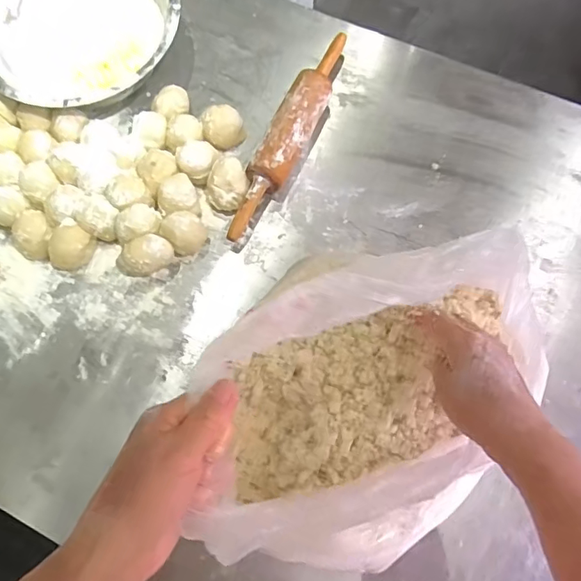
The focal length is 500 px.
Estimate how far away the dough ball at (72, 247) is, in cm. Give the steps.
Edge pixels: (47, 246), (96, 246)
Real span ≈ 6.2 cm
Apparent span = 96 - 47 = 49 px
Distance = focal length * real span / apparent span = 500 * 6.2 / 49 = 63.3 cm
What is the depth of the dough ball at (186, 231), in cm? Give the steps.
Edge pixels: (168, 214), (198, 251)
Real span ≈ 6.0 cm
Apparent span = sqrt((198 - 168)^2 + (251 - 214)^2) = 48 px
Distance = focal length * real span / apparent span = 500 * 6.0 / 48 = 62.5 cm
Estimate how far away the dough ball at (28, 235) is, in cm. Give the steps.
Edge pixels: (31, 209), (31, 260)
Real span ≈ 6.5 cm
Apparent span = 260 - 209 = 51 px
Distance = focal length * real span / apparent span = 500 * 6.5 / 51 = 63.7 cm
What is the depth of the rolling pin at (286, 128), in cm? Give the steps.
Edge pixels: (346, 34), (233, 250)
Real span ≈ 32.5 cm
Apparent span = sqrt((346 - 233)^2 + (250 - 34)^2) = 244 px
Distance = focal length * real span / apparent span = 500 * 32.5 / 244 = 66.6 cm
